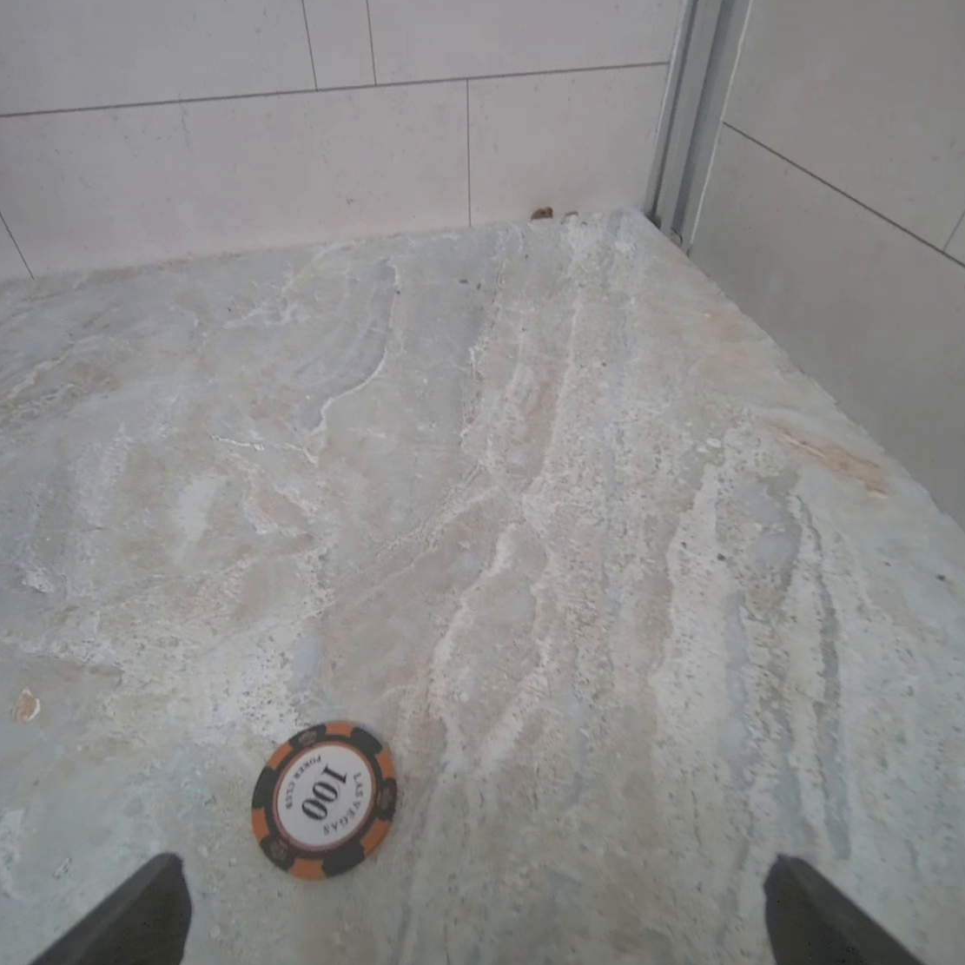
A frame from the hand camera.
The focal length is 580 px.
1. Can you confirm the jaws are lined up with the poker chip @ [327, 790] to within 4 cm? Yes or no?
No
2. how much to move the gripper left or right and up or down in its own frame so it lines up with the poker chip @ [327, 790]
Left 4.3 cm and down 4.6 cm
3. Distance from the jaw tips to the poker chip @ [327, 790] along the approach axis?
5.9 cm
